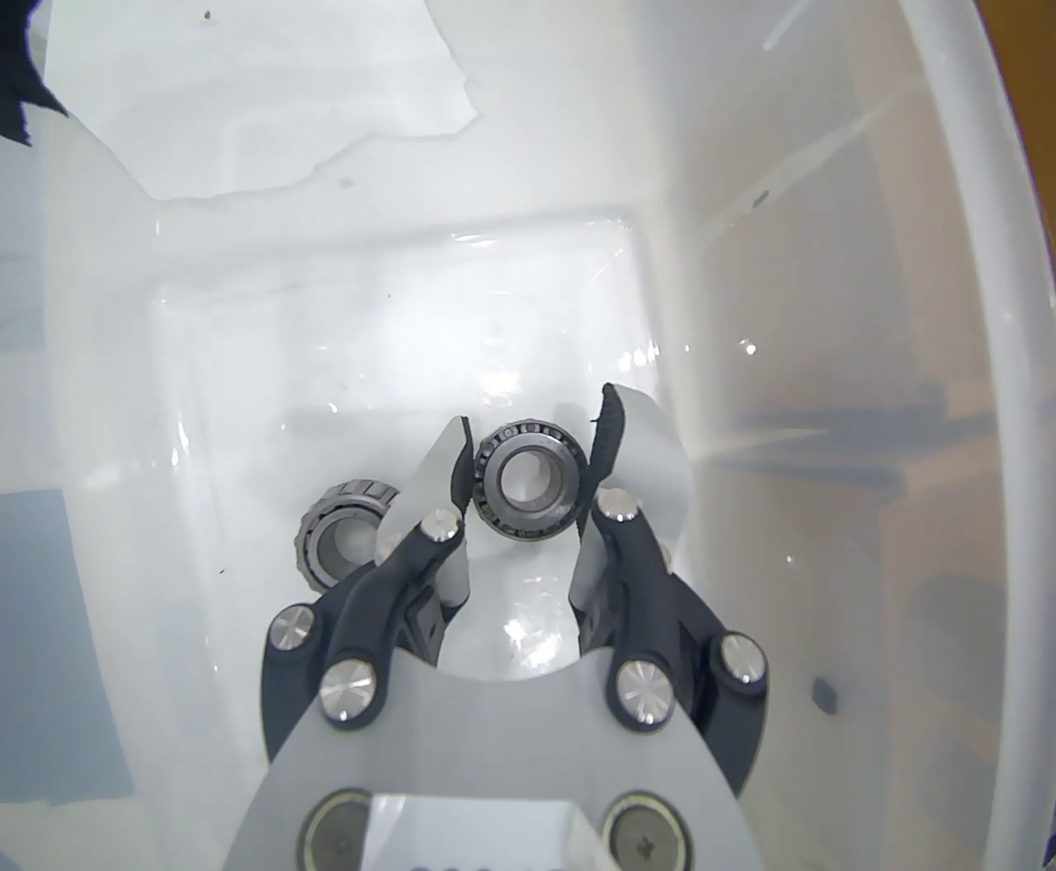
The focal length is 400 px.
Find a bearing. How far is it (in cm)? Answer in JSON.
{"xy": [534, 494], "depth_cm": 13.1}
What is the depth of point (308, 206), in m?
0.132
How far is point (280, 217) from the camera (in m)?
0.131
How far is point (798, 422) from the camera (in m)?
0.091
